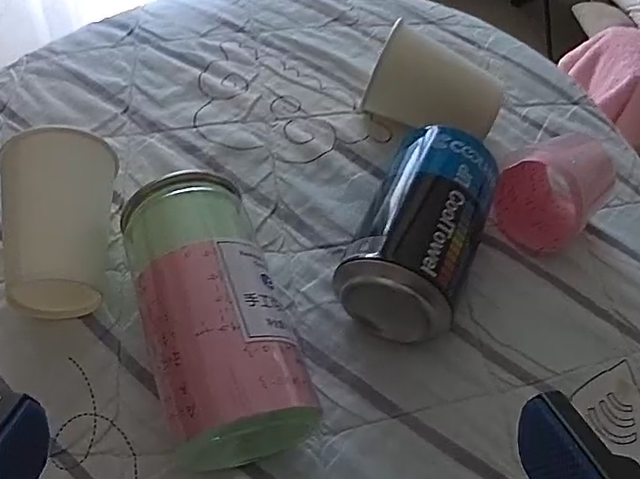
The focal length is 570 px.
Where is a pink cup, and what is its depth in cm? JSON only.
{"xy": [551, 194], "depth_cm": 30.7}
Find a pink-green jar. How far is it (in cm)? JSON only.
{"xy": [214, 318], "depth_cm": 23.5}
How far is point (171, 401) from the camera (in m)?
0.229
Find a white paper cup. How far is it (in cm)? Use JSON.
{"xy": [54, 221], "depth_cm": 27.3}
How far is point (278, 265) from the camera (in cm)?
32.7
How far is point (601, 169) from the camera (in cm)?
31.5
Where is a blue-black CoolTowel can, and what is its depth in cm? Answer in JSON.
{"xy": [417, 235], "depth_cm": 26.6}
